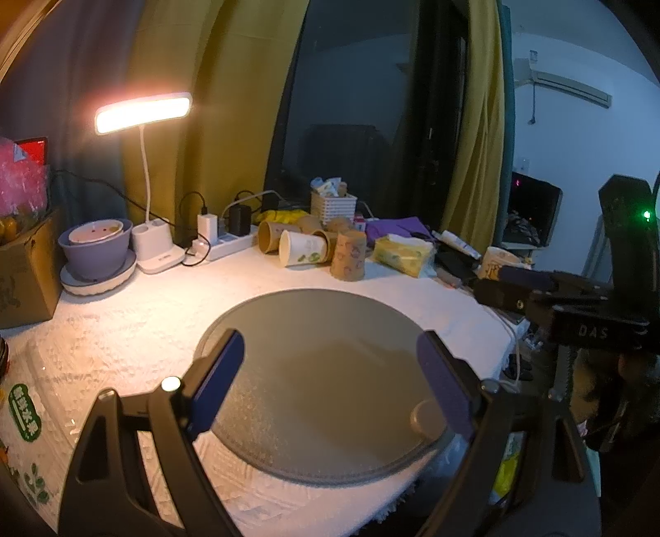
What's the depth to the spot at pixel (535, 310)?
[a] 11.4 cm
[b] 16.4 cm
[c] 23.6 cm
a

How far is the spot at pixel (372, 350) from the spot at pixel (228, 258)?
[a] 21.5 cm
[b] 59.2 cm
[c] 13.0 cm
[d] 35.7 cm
d

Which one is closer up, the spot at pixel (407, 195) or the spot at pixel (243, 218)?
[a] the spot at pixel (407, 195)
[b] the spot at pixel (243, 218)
b

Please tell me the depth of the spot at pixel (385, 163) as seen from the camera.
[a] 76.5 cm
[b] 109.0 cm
b

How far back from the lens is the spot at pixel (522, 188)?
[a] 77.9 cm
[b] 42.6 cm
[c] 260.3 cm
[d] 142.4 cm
d

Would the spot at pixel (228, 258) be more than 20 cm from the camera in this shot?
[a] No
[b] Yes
b

